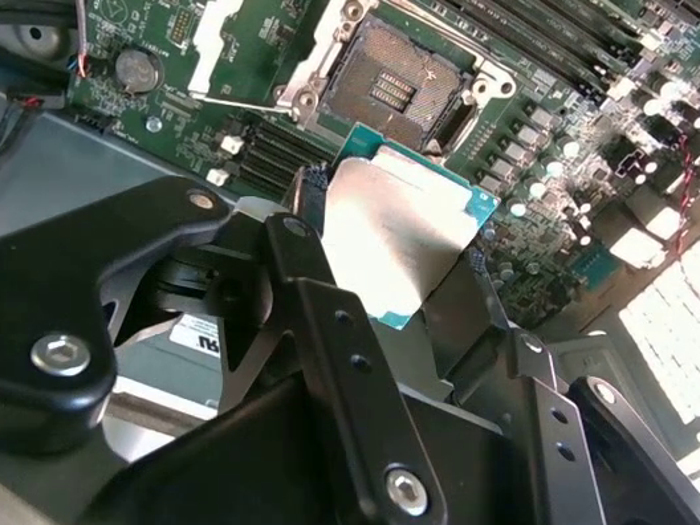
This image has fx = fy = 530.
Identify whichever of pixel (x=550, y=446) and pixel (x=207, y=60) lies farther from the camera. -> Pixel (x=207, y=60)
Identify whichever of pixel (x=367, y=137) and pixel (x=35, y=458) lies farther from the camera. -> Pixel (x=367, y=137)
Say the depth of pixel (x=418, y=61). -> 24.9 cm
Checking: how far is pixel (x=698, y=244) from my camera right now? -> 26.3 cm
Estimate the distance from the camera to pixel (x=336, y=31). -> 23.8 cm
